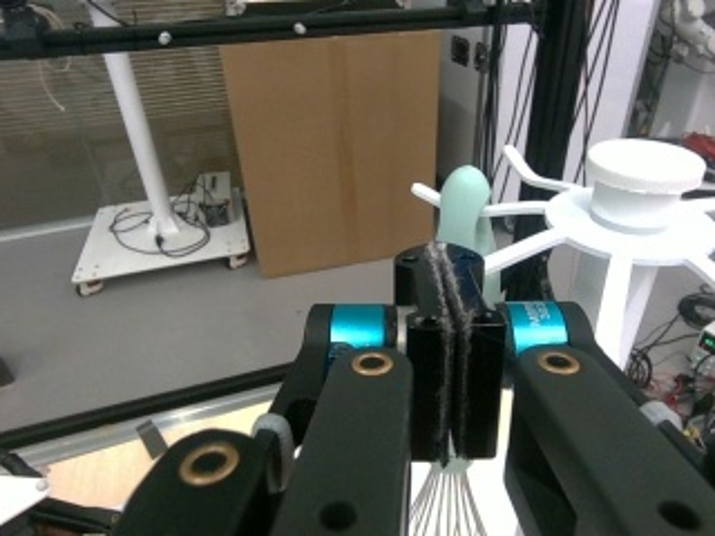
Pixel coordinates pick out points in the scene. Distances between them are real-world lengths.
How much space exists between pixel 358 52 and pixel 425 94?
288 millimetres

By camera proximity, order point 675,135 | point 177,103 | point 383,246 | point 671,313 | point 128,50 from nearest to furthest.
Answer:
point 128,50 < point 671,313 < point 383,246 < point 177,103 < point 675,135

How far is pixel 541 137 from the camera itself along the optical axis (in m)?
1.193

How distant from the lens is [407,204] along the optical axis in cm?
193.2

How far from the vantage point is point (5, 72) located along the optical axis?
6.688 ft

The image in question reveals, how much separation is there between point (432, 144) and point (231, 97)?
733mm

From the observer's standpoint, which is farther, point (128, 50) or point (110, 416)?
point (110, 416)

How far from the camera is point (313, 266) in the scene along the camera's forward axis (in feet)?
6.455

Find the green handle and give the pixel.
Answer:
(468, 206)

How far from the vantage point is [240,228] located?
2.116 m

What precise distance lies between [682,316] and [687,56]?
4.297 feet

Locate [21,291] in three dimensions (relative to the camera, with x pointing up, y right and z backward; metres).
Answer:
(-0.092, -1.312, -1.964)

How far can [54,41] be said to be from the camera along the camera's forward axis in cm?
83.6

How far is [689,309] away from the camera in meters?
1.642

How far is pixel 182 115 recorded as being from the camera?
2210mm

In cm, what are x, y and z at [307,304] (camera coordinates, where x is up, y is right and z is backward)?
(-13.5, -18.0, -179.3)

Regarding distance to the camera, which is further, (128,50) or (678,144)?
(678,144)

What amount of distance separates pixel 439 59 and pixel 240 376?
1.236 meters
